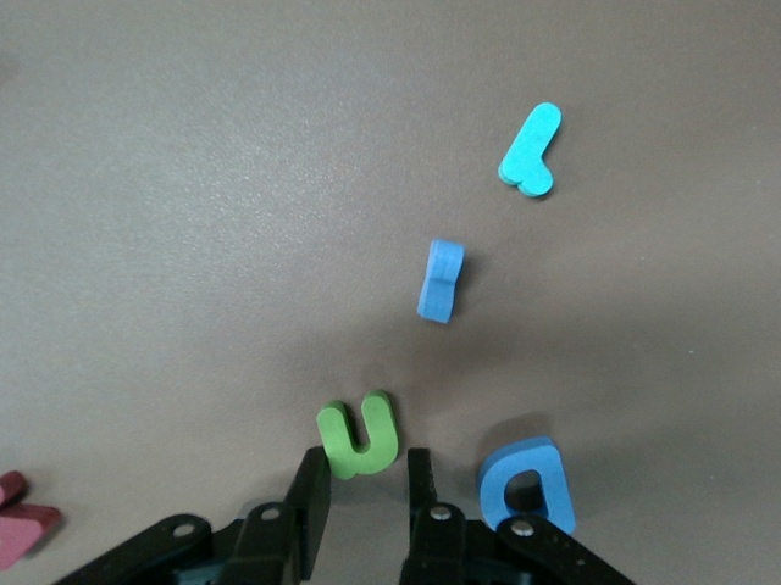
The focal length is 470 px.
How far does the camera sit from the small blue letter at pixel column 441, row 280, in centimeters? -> It's about 13.3 cm away.
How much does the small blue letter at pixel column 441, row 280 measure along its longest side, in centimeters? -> I'd put the small blue letter at pixel column 441, row 280 at 2.3 cm.
